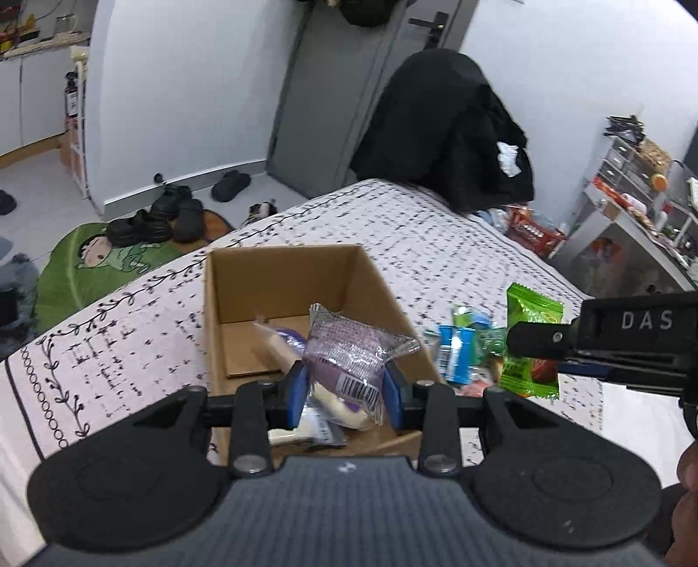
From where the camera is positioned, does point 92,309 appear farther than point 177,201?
No

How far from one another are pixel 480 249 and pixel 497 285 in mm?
107

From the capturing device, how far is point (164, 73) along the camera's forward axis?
87.6cm

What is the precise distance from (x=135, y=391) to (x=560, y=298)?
724 millimetres

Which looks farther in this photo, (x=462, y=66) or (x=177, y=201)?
(x=177, y=201)

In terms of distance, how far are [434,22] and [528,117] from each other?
1.691ft

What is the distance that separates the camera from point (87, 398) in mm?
217

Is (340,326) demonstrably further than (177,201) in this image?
No

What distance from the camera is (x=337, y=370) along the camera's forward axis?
138mm

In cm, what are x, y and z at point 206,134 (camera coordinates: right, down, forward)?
(-62.4, -70.3, 123.7)

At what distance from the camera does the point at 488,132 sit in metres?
0.661

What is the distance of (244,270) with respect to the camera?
302mm

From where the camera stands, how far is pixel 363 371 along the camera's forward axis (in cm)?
13.7

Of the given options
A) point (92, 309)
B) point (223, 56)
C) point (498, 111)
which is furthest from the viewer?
point (223, 56)

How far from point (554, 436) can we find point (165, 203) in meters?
1.342

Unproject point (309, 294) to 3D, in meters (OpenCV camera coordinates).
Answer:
(-0.038, 0.004, 0.340)

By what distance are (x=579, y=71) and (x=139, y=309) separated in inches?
51.94

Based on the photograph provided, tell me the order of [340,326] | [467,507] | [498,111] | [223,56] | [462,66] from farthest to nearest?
[223,56]
[498,111]
[462,66]
[340,326]
[467,507]

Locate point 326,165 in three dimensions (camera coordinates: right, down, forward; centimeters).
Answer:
(-9.0, -59.7, 146.4)

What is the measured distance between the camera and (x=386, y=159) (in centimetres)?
70.9

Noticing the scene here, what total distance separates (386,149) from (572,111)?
0.727 meters

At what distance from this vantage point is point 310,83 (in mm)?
1316

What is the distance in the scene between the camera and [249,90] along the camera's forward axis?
1255 mm
